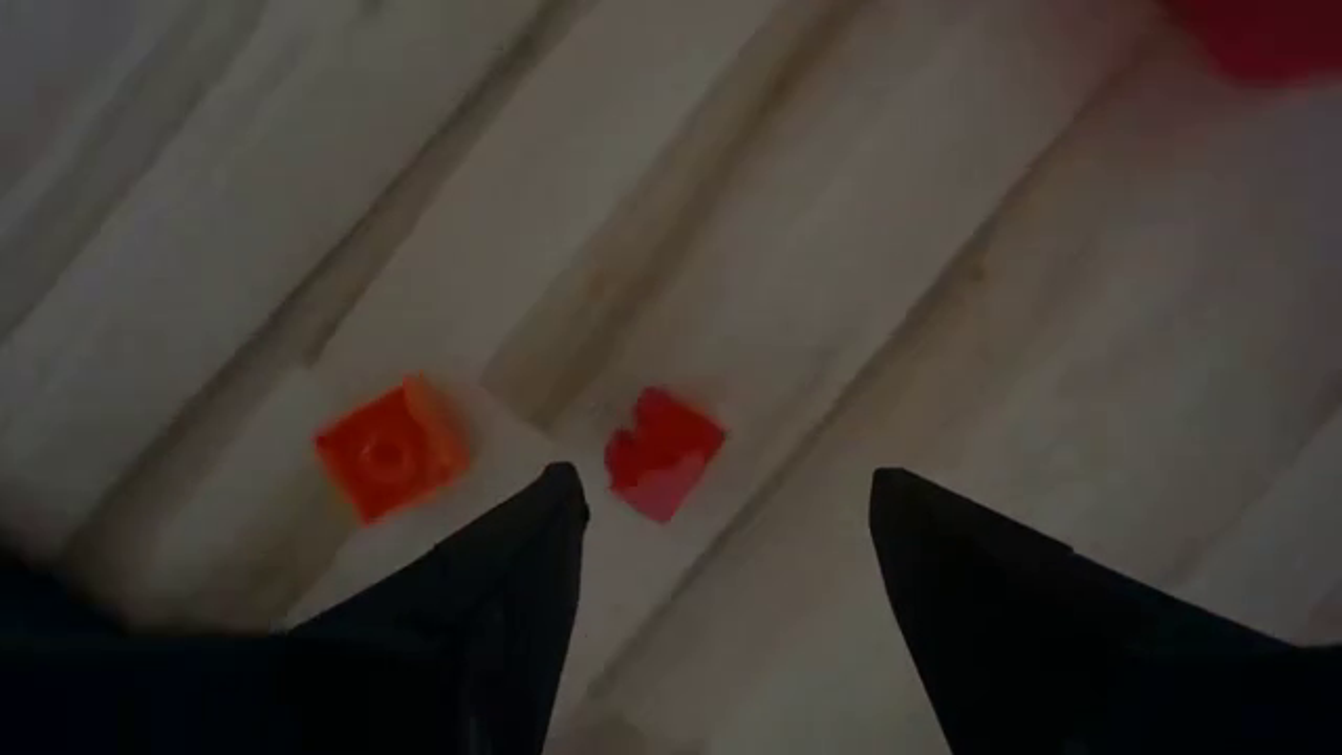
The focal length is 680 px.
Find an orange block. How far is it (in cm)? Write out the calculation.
Location: (393, 445)
Endpoints: (335, 485), (456, 414)
Size in the image = √((456 − 335)² + (485 − 414)²) = 140 px
Physical size ≈ 4.0 cm
Depth = focal length × physical size ÷ size in the image = 680 × 4.0 ÷ 140 = 19.4 cm
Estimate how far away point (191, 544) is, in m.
0.212
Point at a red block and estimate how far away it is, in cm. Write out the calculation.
Location: (665, 449)
Endpoints: (625, 501), (692, 404)
Size in the image = √((692 − 625)² + (501 − 404)²) = 118 px
Physical size ≈ 3.4 cm
Depth = focal length × physical size ÷ size in the image = 680 × 3.4 ÷ 118 = 19.6 cm
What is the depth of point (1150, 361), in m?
0.224
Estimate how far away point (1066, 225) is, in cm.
21.6
